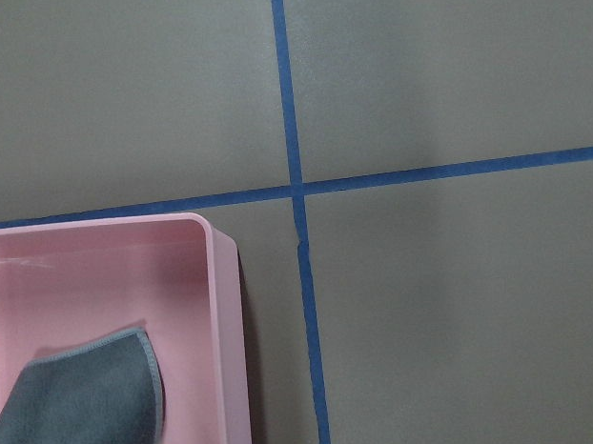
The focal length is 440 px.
Determine whether the surface at x=450, y=250 is positioned at a distance of less than 160 millimetres from the camera. Yes or no? Answer: No.
At what distance from the camera does the cloth at x=84, y=402 appear, in mm? Answer: 343
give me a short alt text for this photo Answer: a pink container holding a dark cloth on a grey surface marked with crossing blue lines.
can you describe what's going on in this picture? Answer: this is a view looking down at a plain grey surface with blue lines crossing on it. a pink bin sits in the lower left corner, partly cut off by the frame, and a dark piece of fabric is lying inside it.
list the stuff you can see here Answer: a pink bin, a dark greyish green cloth, blue lines that look like tape, and a grey surface.
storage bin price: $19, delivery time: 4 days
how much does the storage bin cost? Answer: it costs $19
